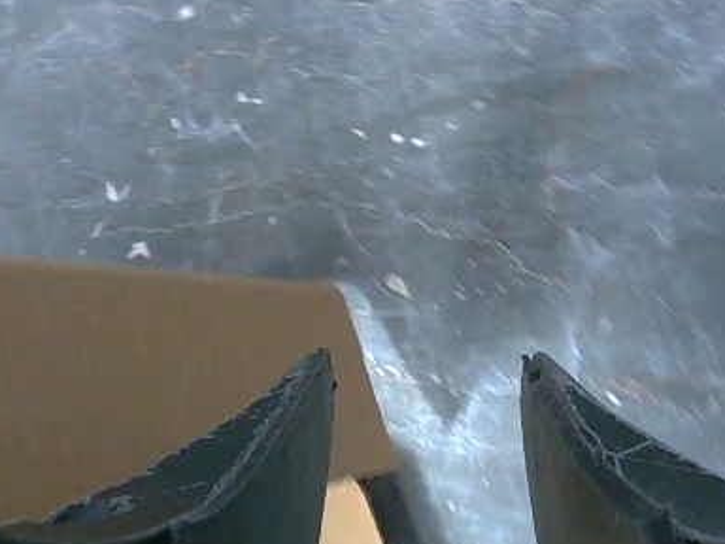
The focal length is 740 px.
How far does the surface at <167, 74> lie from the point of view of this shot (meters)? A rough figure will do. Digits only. 0.27
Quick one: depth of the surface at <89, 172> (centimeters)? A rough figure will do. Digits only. 30
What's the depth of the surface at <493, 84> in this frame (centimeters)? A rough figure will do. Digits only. 21
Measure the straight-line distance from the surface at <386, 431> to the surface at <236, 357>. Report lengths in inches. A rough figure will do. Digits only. 3
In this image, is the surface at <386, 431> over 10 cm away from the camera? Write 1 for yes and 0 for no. 1
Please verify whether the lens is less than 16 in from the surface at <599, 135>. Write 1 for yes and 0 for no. 1
